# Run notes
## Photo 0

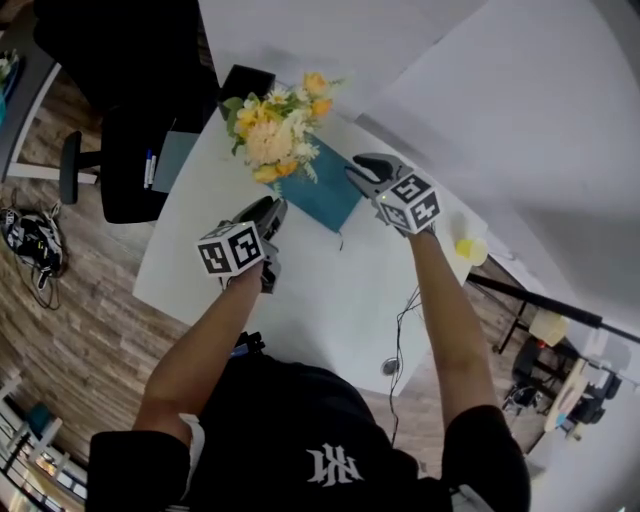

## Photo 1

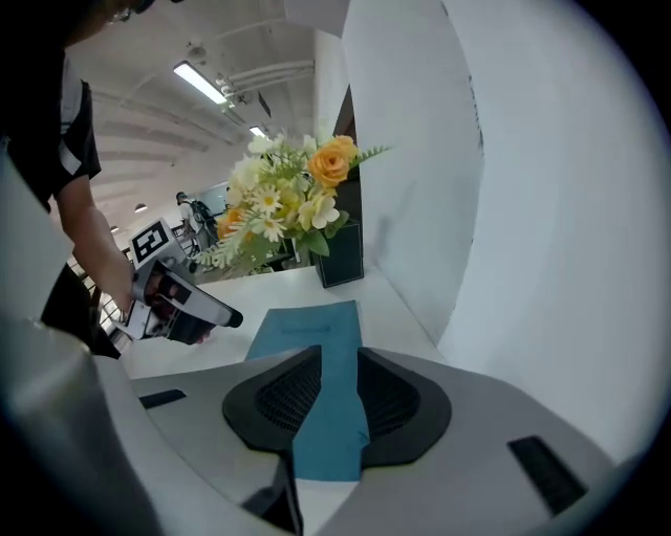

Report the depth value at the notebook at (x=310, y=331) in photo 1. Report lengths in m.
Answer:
0.207
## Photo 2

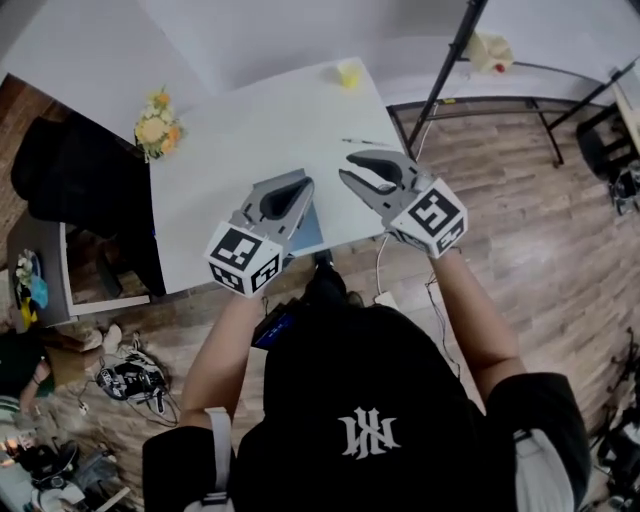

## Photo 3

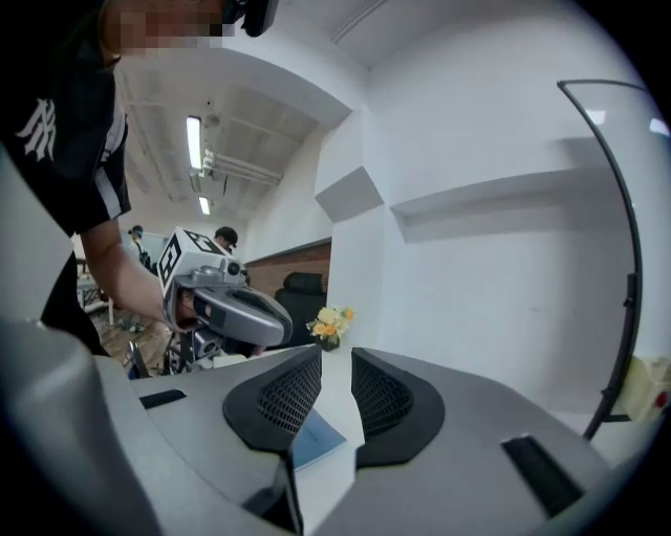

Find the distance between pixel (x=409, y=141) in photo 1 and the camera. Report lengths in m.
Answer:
0.150
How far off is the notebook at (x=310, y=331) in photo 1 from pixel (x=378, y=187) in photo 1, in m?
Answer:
0.287
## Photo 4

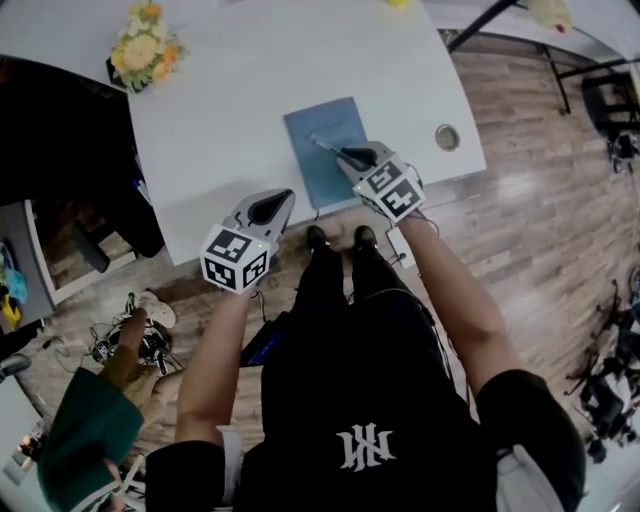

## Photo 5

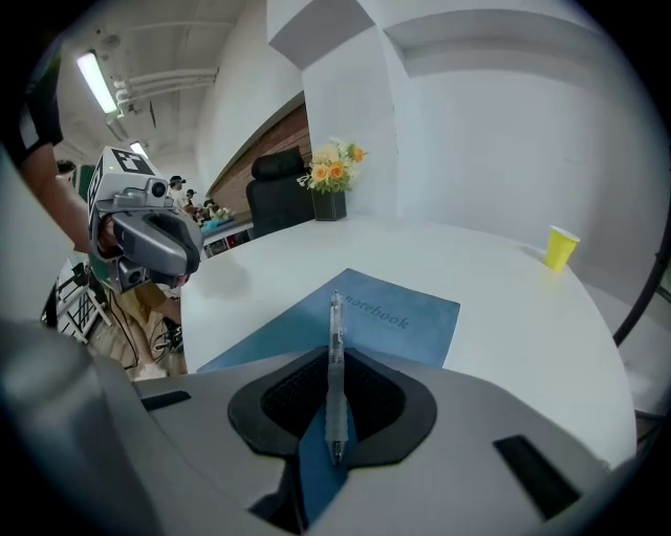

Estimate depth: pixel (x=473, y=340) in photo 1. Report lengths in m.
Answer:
0.119
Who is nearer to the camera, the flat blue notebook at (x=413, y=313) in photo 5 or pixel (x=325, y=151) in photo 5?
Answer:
flat blue notebook at (x=413, y=313) in photo 5
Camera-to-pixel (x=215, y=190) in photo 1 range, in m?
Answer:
3.304
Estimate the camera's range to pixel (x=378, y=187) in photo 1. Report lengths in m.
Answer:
0.286
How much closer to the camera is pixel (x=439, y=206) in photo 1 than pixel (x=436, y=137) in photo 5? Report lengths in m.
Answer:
0.289
